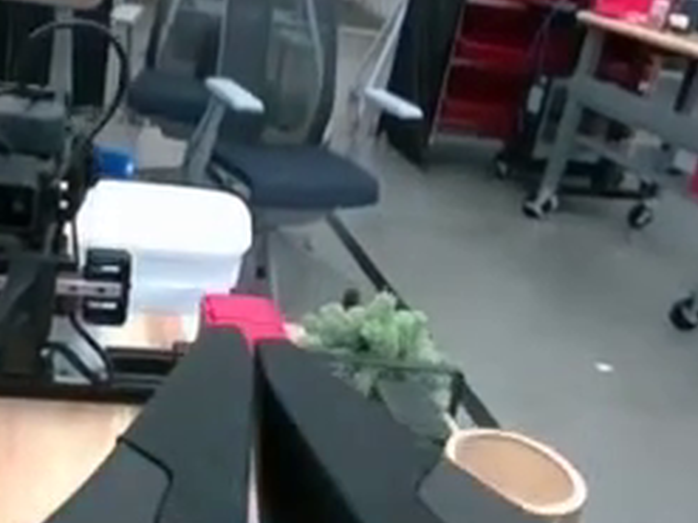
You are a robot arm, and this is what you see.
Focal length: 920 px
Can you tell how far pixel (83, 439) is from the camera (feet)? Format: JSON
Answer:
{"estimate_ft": 2.5}
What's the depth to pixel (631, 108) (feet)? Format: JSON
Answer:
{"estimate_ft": 13.5}
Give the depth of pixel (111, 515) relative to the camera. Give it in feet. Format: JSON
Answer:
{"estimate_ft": 0.2}
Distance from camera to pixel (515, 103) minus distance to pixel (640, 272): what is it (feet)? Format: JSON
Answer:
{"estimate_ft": 2.4}
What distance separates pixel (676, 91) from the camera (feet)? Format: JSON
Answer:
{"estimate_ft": 14.1}
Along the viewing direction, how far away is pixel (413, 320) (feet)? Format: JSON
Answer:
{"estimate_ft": 2.7}
